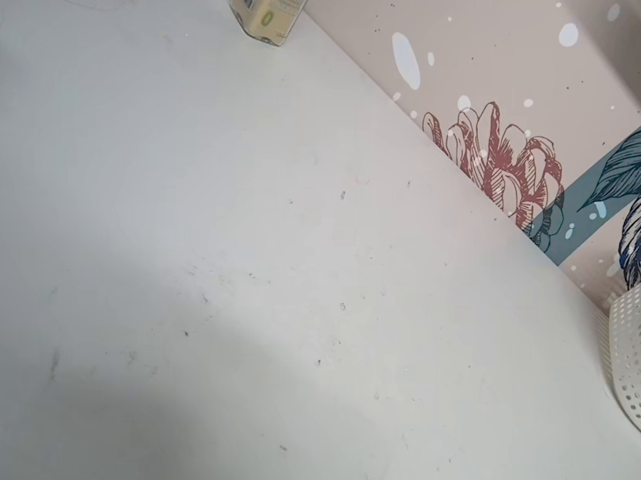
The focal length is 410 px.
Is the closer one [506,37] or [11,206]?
[11,206]

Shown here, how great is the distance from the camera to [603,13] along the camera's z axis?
1.453 feet

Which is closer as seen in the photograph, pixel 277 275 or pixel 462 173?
pixel 277 275

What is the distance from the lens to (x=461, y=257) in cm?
41.9

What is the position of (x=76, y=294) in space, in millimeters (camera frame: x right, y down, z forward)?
(-99, 23, 199)

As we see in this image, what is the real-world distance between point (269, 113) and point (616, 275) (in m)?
0.58

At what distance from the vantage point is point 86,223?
221 mm

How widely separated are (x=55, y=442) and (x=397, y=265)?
0.24 metres

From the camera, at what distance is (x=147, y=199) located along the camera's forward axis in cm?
24.9

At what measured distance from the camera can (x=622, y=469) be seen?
14.05 inches

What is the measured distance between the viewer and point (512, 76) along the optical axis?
1.654ft

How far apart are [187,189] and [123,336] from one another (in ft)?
0.32

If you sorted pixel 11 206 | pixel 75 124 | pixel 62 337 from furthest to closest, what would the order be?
1. pixel 75 124
2. pixel 11 206
3. pixel 62 337

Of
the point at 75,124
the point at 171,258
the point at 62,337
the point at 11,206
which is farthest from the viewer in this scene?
the point at 75,124

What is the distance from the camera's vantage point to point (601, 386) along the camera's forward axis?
44.0 centimetres

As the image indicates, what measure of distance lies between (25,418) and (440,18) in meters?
0.52

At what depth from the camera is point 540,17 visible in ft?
1.53

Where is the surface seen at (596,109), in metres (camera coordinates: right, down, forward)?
(0.358, -0.161, 0.490)

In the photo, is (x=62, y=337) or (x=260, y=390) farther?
(x=260, y=390)

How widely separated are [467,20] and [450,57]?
0.142 feet

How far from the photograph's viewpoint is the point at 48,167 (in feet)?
0.76

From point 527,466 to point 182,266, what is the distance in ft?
0.91

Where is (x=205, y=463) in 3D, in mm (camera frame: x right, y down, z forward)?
(-46, 88, 181)
